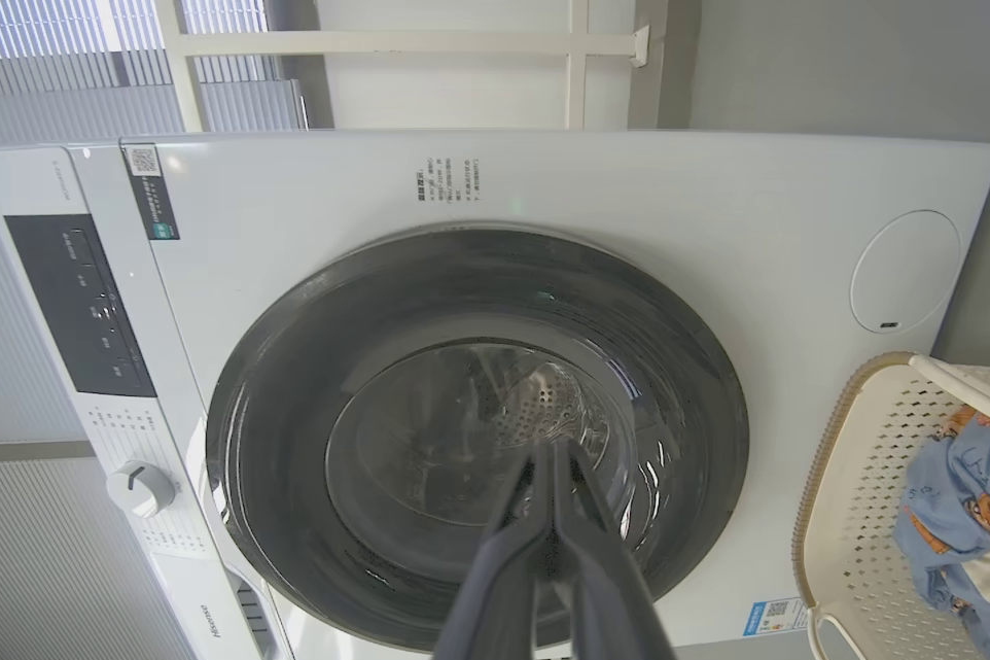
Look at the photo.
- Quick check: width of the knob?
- The knob: about 5.2 cm.
